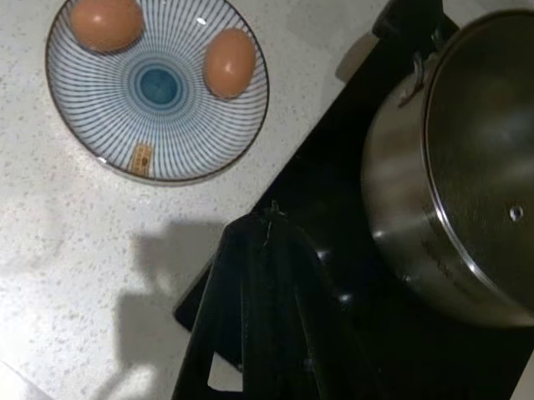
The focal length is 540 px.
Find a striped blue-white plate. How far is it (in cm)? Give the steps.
Pixel: (146, 118)
Opposite edges: (85, 145), (228, 2)
Span in pixels = √((228 - 85)² + (145 - 2)²) = 202 px
Actual span ≈ 16.4 cm
Distance = focal length × actual span / span in pixels = 540 × 16.4 / 202 = 43.8 cm
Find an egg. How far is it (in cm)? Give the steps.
Pixel: (105, 13)
Opposite edges: (70, 21), (143, 21)
Span in pixels = 143 - 70 = 73 px
Actual span ≈ 5.3 cm
Distance = focal length × actual span / span in pixels = 540 × 5.3 / 73 = 39.2 cm
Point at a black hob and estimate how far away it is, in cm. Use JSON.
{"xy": [447, 364], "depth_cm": 45.4}
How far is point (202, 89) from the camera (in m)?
0.430
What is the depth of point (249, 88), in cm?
43.0
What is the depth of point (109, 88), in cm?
41.3
